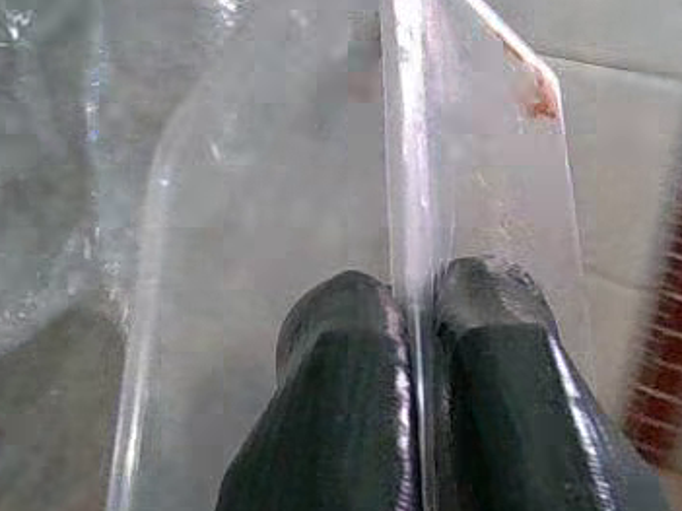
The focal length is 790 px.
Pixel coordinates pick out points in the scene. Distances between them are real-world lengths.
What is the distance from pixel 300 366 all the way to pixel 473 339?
17 millimetres

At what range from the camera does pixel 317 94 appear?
0.14 m

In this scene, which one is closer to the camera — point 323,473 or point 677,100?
point 323,473

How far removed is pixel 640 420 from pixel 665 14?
1.444 ft

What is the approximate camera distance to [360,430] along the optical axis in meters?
0.07

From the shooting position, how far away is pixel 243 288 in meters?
0.14

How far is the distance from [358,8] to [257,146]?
0.107 ft

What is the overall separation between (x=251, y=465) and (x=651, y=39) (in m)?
0.56

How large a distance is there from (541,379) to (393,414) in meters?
0.01

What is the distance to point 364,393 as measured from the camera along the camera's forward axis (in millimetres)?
68

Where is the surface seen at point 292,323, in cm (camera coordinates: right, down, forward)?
(-0.5, 0.8, 8.8)

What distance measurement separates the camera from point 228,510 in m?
0.06

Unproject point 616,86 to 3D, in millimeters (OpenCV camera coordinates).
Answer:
(206, -126, 584)

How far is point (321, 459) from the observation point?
0.06m

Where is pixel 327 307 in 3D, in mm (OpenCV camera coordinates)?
(-1, 6, 83)

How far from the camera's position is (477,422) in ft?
0.22

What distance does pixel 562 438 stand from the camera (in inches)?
2.51

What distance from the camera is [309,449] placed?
0.209 ft

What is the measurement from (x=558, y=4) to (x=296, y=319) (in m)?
0.54
